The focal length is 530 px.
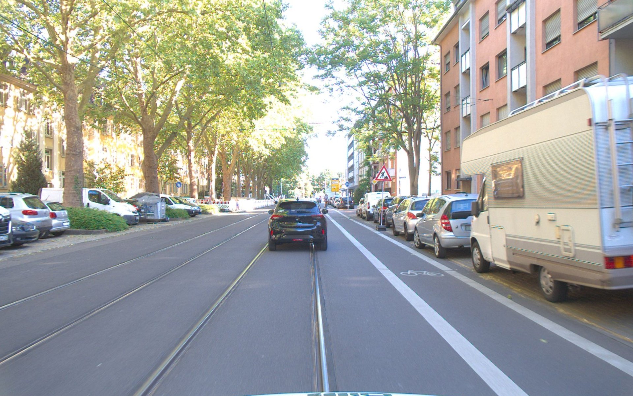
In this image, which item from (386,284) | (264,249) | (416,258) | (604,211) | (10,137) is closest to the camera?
(604,211)

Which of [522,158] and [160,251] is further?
[160,251]

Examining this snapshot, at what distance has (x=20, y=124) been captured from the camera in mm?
41708

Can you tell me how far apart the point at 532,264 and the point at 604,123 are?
374 centimetres

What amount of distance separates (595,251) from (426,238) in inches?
354

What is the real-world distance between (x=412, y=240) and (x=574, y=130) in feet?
39.9

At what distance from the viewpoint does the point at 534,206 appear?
8.31m

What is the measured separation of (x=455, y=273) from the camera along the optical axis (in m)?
10.9

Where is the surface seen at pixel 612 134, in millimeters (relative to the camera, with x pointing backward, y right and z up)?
(-6511, 3555, 701)

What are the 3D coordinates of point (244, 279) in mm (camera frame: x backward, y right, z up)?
(-10091, -1469, -1523)

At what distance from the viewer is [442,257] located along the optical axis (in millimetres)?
13806

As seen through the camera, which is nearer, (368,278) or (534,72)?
(368,278)

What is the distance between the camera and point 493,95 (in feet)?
102

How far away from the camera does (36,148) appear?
3878 centimetres

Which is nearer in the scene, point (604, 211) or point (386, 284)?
point (604, 211)

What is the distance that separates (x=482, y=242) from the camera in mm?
11059

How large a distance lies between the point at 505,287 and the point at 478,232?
2078 mm

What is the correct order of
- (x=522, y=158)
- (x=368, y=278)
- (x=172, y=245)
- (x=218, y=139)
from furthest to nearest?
(x=218, y=139), (x=172, y=245), (x=368, y=278), (x=522, y=158)

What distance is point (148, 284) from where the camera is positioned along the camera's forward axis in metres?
9.55

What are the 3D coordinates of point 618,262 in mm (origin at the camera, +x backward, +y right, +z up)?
(-6432, 3583, -784)

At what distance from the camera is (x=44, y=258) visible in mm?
14456

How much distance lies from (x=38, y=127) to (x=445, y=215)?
41.1 metres

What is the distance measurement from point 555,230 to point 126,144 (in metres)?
63.2
